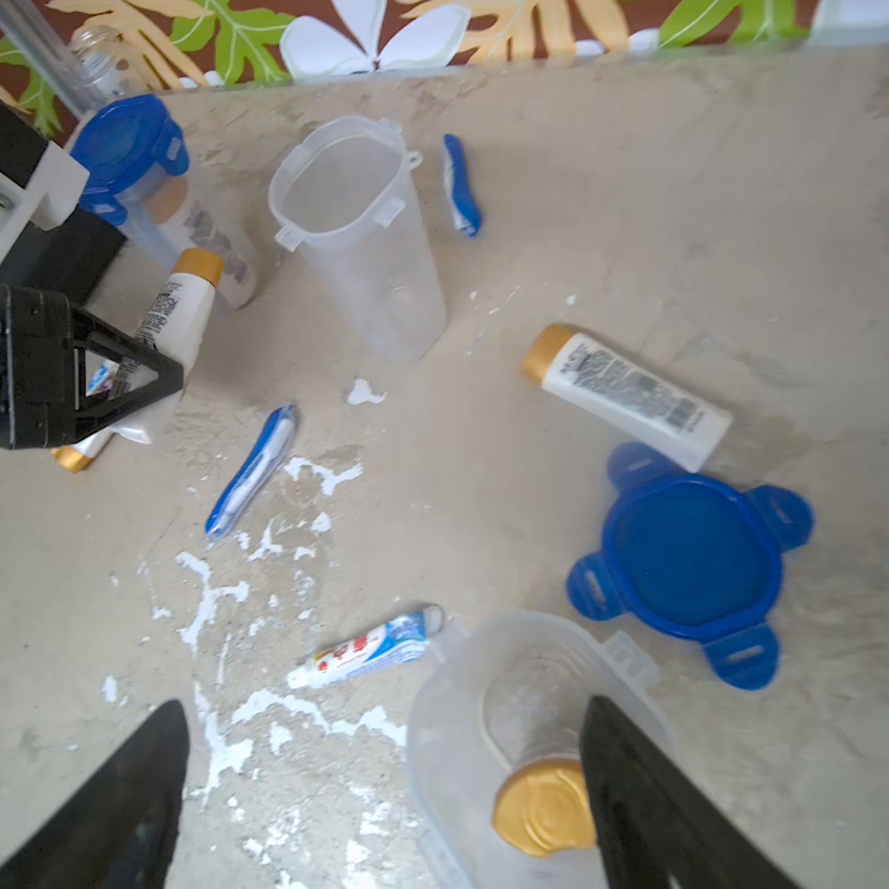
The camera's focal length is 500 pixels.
Question: How wide is the loose bottle located at (626, 401), for grasping purposes?
A) 3.6 centimetres
B) 5.1 centimetres
Answer: A) 3.6 centimetres

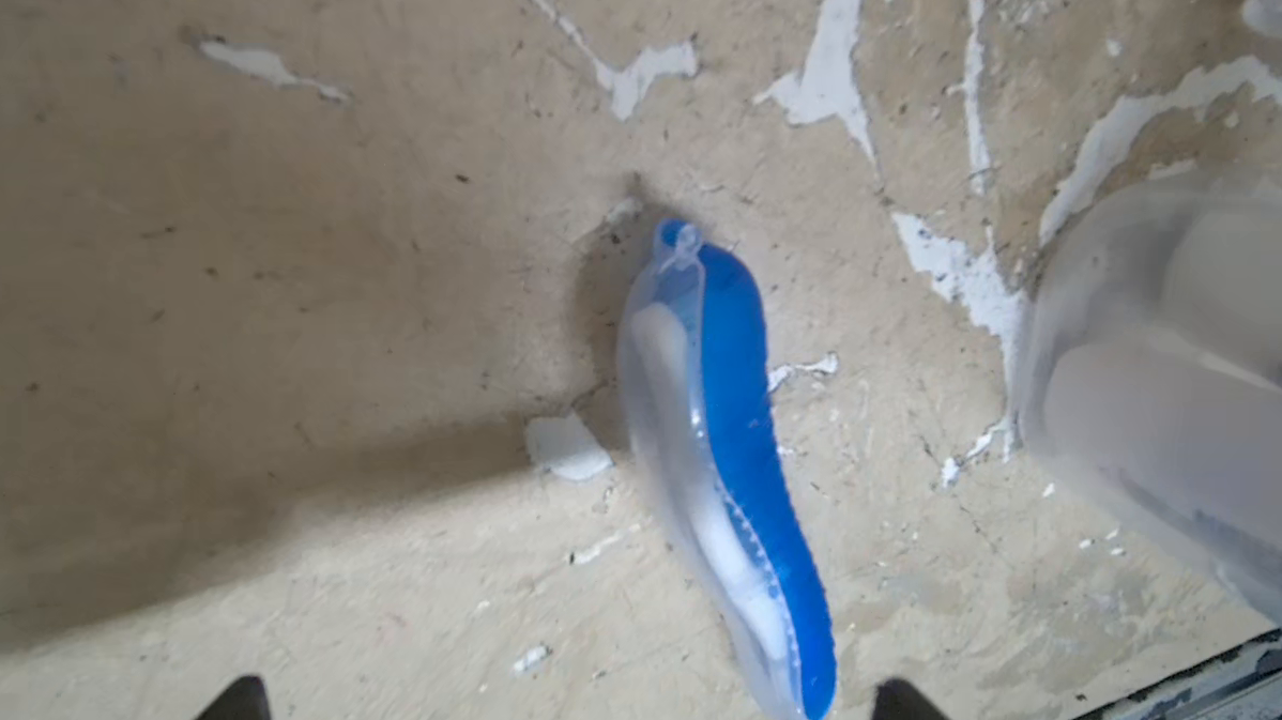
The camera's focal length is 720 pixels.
Question: How wide is the toothbrush located at (729, 485), for grasping purposes?
Answer: 2.2 centimetres

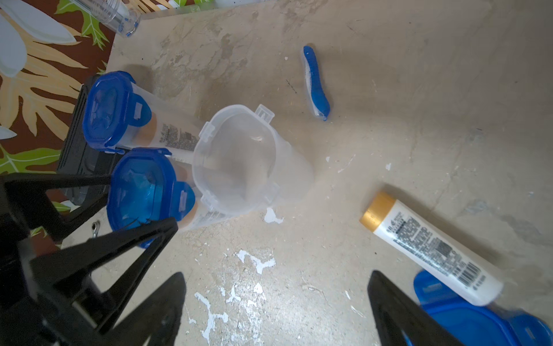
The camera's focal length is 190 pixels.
Question: How wide is the gold-capped bottle located at (431, 245), for grasping purposes?
A) 2.1 centimetres
B) 1.1 centimetres
C) 6.9 centimetres
D) 3.8 centimetres
Answer: D) 3.8 centimetres

